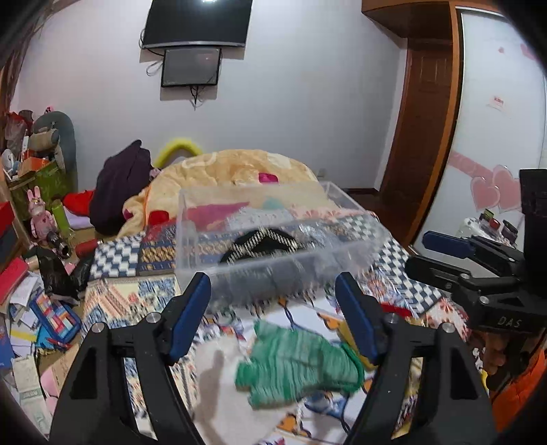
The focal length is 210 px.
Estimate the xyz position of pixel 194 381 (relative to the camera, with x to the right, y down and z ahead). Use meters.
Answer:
(-0.074, 0.148, 0.142)

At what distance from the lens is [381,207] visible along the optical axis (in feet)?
7.12

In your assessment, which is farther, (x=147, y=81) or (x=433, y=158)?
(x=433, y=158)

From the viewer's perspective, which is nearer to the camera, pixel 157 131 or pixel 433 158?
pixel 157 131

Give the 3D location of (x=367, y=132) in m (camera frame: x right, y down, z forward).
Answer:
(0.982, -0.921, 1.911)

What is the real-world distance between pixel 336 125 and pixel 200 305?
1.99 meters

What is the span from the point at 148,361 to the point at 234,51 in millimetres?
1665

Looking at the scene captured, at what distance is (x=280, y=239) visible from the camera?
0.29 meters

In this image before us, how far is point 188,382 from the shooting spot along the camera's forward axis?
0.456 ft

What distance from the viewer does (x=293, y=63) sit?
1.30m

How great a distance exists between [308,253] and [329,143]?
186.3 cm

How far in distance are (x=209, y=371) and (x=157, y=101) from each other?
1.57m

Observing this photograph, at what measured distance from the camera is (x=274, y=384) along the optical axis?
12.1 cm

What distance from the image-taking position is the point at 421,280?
0.392ft

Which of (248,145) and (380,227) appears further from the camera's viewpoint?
(248,145)

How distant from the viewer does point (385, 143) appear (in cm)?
208.2

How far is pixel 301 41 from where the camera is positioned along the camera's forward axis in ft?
3.95
